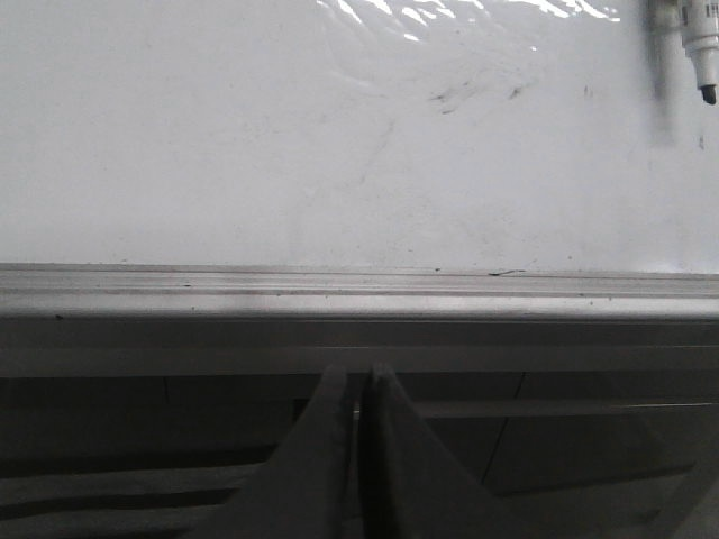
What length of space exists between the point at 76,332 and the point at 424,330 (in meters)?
0.12

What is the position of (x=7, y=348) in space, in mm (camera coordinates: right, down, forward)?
(-120, 35, 191)

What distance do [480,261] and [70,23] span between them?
178mm

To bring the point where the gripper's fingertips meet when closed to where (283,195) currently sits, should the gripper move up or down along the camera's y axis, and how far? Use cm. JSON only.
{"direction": "up", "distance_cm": 5.3}

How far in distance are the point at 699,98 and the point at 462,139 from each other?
0.11m

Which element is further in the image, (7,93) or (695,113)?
(695,113)

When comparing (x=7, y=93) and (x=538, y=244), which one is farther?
(x=538, y=244)

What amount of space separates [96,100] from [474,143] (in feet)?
0.48

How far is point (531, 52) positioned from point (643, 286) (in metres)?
0.11

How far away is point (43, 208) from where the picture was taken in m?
0.20

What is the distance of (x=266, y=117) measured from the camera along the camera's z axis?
21.3 cm

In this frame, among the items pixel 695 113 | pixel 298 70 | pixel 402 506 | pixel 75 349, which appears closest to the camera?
pixel 402 506

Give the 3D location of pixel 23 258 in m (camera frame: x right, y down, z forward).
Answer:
(-0.117, 0.004, 0.195)

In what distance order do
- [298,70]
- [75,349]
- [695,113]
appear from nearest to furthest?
[75,349]
[298,70]
[695,113]

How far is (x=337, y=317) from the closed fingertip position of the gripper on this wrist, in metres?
0.09

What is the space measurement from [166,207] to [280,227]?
42 millimetres

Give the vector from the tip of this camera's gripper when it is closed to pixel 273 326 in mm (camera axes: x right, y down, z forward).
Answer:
(-31, -4, 87)

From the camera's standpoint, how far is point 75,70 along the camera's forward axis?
0.20m

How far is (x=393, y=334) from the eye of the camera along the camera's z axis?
0.704 feet

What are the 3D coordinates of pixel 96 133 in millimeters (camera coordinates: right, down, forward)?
(-96, -41, 202)

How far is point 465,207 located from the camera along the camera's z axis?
0.23m

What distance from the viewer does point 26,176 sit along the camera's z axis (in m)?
0.20

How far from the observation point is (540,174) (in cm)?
23.1

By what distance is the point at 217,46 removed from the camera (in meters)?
0.21

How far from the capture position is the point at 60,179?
7.84 inches

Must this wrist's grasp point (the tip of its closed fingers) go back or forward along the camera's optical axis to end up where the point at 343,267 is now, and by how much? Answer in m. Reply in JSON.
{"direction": "forward", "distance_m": 0.098}
